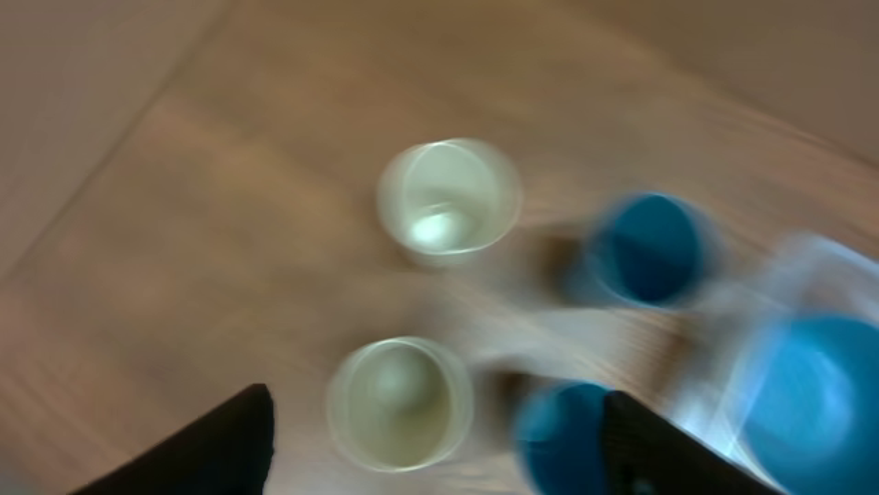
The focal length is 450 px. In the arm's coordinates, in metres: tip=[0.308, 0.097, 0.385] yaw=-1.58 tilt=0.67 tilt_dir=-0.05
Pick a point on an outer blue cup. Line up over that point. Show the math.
Outer blue cup: at (646, 260)
Spot straight below the gripper: (426, 357)
Error right in the picture ~ 0.203 m
Error up in the picture ~ 0.092 m
Picture right, in the arm's axes = (cos(yaw), sin(yaw)) = (cos(-1.58), sin(-1.58)) = (-0.009, -1.000)
Picture up, in the arm's axes = (-sin(yaw), cos(yaw)) = (1.000, -0.009)
Move = error right * picture right + error up * picture up = 0.203 * (-0.009, -1.000) + 0.092 * (1.000, -0.009) = (0.090, -0.204) m
Target = tip + move = (0.308, 0.097) + (0.090, -0.204) = (0.398, -0.107) m
Length of the move = sqrt(0.090**2 + (-0.204)**2) = 0.223 m
Lined up already (within 0.02 m)? 0.223 >= 0.02, so no
